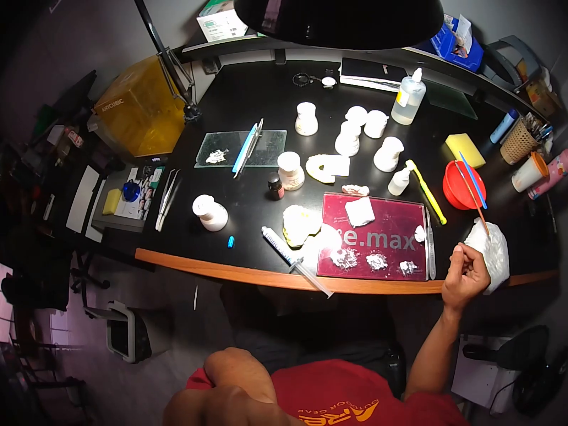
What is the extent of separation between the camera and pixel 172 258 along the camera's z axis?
362mm

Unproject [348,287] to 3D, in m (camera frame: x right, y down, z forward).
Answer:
(0.099, 0.116, 0.317)

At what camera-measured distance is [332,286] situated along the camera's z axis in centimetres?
31.9

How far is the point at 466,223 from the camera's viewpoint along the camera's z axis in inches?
13.26

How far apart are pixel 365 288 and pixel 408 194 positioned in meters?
0.213

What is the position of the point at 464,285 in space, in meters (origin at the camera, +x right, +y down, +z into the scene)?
(0.277, 0.111, 0.236)

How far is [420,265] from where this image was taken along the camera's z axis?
31.6 cm

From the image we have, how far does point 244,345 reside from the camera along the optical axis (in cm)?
49.3

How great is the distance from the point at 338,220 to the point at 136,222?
0.676 metres

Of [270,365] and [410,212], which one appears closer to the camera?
[410,212]

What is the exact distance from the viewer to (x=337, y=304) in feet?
1.762

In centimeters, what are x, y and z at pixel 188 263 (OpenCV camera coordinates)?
(-17.5, 8.9, 36.0)

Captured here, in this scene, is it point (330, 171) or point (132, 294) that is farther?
point (132, 294)

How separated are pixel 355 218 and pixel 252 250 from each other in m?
0.184

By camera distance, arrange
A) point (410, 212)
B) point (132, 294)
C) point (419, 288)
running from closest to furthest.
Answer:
point (419, 288), point (410, 212), point (132, 294)

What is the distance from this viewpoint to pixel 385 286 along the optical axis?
1.016ft

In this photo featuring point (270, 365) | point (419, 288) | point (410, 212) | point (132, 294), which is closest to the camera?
point (419, 288)

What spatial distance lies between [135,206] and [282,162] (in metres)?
0.616

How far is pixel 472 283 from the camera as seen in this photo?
0.741 ft

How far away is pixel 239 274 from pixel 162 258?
157mm

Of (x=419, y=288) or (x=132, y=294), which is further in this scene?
(x=132, y=294)

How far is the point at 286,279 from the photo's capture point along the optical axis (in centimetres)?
33.8

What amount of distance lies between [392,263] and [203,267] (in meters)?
0.324
